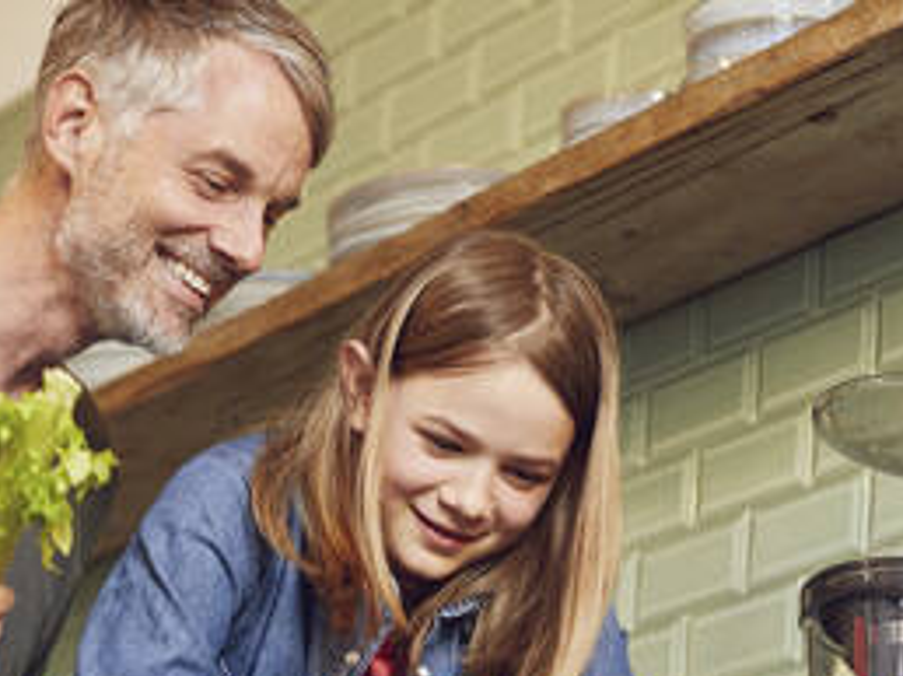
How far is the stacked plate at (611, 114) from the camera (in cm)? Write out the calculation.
Endpoints: (560, 135), (666, 93)
True size ≈ 11.9 cm
Size in the image = √((666 - 560)² + (135 - 93)²) = 114 px
Focal length ≈ 2740 px
Depth = focal length · true size / size in the image = 2740 · 11.9 / 114 = 286.0 cm
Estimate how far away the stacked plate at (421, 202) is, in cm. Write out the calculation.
Endpoints: (326, 250), (502, 174)
True size ≈ 21.4 cm
Size in the image = √((502 - 326)² + (250 - 174)²) = 192 px
Depth = focal length · true size / size in the image = 2740 · 21.4 / 192 = 305.4 cm
